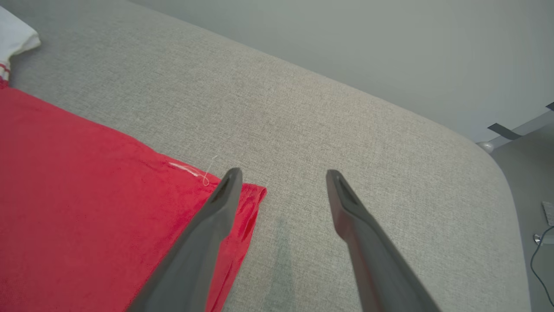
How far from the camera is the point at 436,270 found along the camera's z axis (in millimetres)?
198

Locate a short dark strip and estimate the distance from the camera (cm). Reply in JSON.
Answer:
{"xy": [503, 130], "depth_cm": 41.7}

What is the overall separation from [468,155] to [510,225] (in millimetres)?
99

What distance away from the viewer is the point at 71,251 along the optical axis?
0.15m

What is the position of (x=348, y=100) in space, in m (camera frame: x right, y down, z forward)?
(0.099, -0.074, 0.285)

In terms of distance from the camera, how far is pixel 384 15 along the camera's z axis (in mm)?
343

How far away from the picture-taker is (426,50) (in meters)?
0.36

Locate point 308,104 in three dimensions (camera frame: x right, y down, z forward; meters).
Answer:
(0.042, -0.063, 0.264)

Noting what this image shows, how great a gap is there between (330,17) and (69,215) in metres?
0.45

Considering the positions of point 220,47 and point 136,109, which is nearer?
point 136,109

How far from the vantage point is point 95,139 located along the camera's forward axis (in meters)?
0.19

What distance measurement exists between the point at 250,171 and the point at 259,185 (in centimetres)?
1.6

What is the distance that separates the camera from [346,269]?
0.18 m

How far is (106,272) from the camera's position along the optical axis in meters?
0.15

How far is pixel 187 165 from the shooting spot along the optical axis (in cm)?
19.1

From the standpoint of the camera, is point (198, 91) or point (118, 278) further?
point (198, 91)

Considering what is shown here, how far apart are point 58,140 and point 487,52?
569 millimetres

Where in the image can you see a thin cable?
(531,263)

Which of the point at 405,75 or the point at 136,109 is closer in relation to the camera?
the point at 136,109
